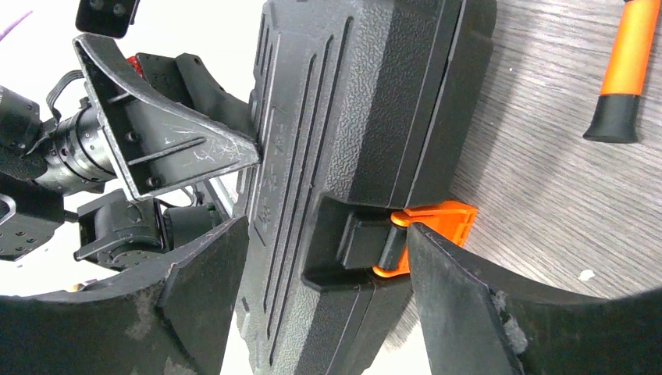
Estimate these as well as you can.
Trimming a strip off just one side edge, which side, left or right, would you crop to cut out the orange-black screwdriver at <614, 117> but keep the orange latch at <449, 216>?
right
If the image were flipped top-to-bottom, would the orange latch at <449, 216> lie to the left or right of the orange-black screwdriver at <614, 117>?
left
